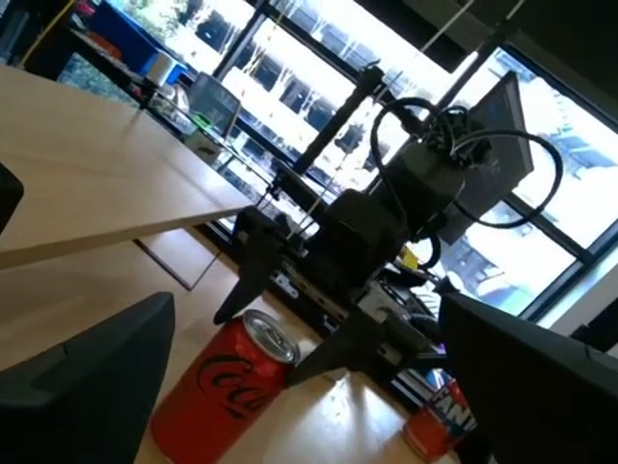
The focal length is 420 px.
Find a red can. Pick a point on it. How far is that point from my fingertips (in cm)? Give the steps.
Where the fingertips would meet: at (304, 309), depth ≈ 11.0 cm
Red can: at (229, 386), depth ≈ 28.4 cm
Ahead = object depth - fingertip depth = 28.4 - 11.0 = 17.4 cm
Right of the fingertips ≈ -3.5 cm
Down from the fingertips ≈ 8.3 cm
Total distance = sqrt(ahead^2 + right^2 + down^2) = sqrt(17.4^2 + (-3.5)^2 + 8.3^2) = 19.6 cm
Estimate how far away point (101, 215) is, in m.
0.234
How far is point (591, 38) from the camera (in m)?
2.969
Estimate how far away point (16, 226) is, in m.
0.176
